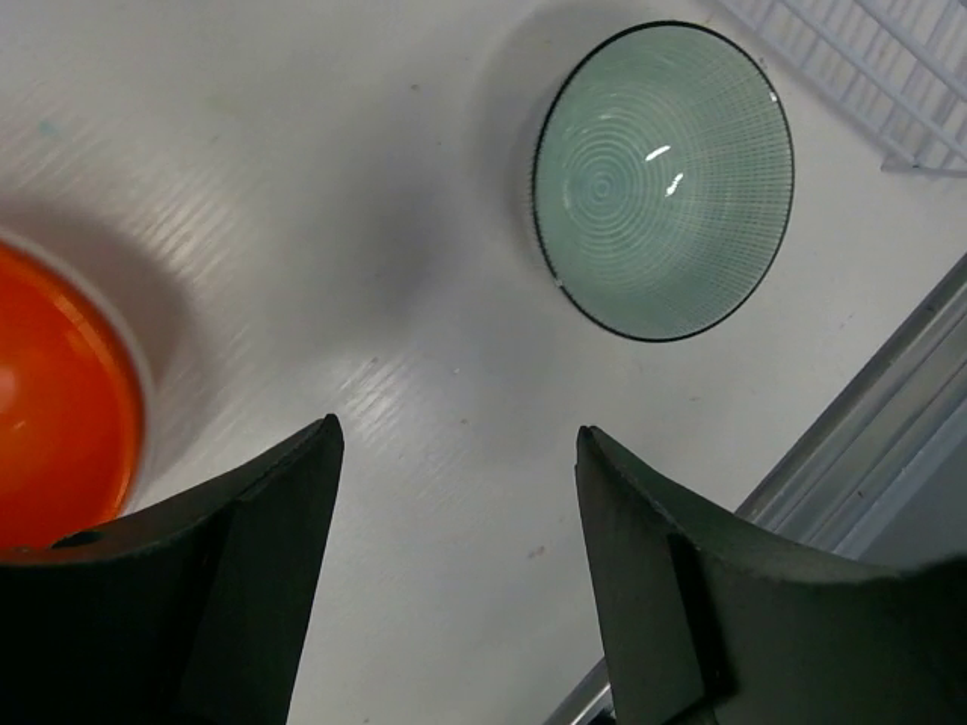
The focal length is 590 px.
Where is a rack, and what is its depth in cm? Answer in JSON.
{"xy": [892, 68], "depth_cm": 30.5}
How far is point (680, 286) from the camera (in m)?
0.255
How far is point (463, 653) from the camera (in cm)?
30.1
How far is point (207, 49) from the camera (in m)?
0.208
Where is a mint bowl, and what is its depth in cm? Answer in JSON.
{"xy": [665, 180], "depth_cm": 27.4}
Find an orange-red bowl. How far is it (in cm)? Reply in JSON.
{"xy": [53, 425], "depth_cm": 19.3}
